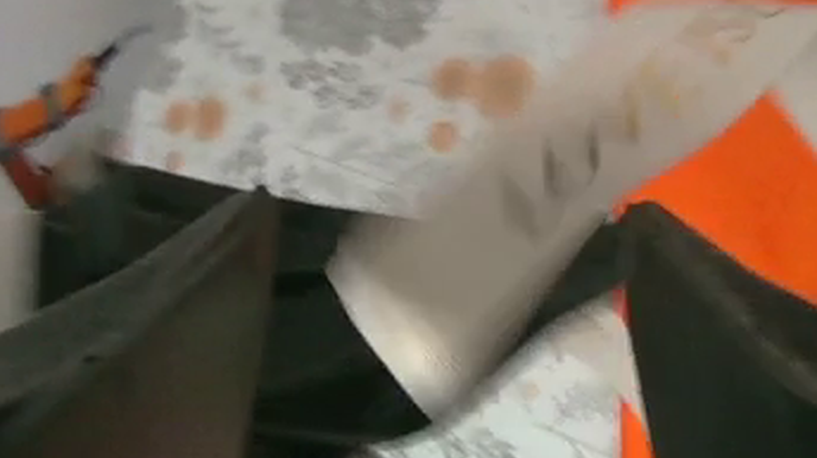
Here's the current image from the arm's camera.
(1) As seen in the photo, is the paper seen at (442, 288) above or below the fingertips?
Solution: Below.
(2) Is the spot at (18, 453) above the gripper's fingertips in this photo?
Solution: No.
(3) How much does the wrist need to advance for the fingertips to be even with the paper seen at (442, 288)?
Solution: 0.017 m.
